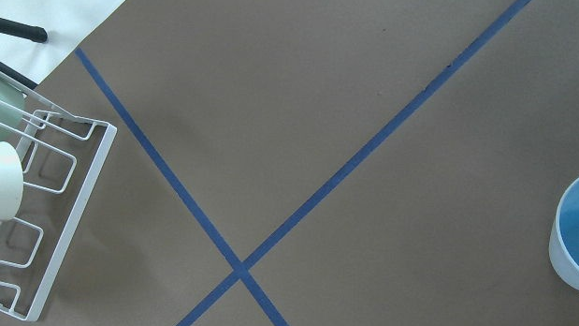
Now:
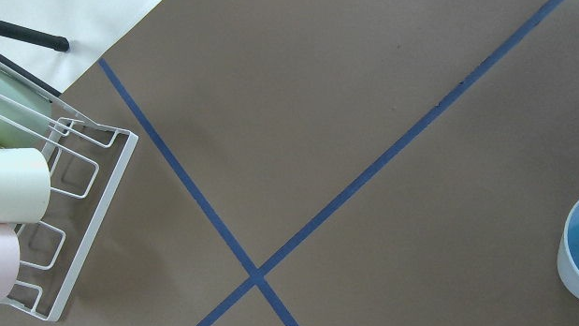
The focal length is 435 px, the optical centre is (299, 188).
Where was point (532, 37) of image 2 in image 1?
[521, 18]
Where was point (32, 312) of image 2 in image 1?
[10, 312]
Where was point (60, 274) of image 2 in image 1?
[38, 272]
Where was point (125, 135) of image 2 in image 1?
[103, 127]
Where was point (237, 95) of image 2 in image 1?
[218, 83]
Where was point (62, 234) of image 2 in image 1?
[39, 231]
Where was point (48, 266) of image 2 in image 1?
[25, 264]
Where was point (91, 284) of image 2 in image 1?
[70, 282]
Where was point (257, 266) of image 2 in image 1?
[241, 260]
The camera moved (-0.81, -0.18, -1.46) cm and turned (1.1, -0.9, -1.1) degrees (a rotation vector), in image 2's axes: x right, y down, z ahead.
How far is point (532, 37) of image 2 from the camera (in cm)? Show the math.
Same point in image 1: (521, 18)
Lens distortion: small
Without the rotation = (521, 18) rotated by (-1.1, 0.9, 1.1) degrees = (531, 31)
Parallax in y = 31 - 37 = -6 px, too small to triangulate
Estimated depth ≈ 39.9 cm
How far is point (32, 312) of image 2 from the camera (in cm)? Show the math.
Same point in image 1: (10, 312)
Lens distortion: small
Without the rotation = (10, 312) rotated by (-1.1, 0.9, 1.1) degrees = (16, 314)
Parallax in x = 16 - 32 = -16 px
Pixels from centre = 16 - 299 = -283 px
Depth = (focal length * move right - pixels from centre * move ahead) / parallax = (435 * (-0.81) - (-283) * (-1.46)) / (-16) = (-352.35 - 413.18) / (-16) = -765.53 / (-16) = 47.8 cm
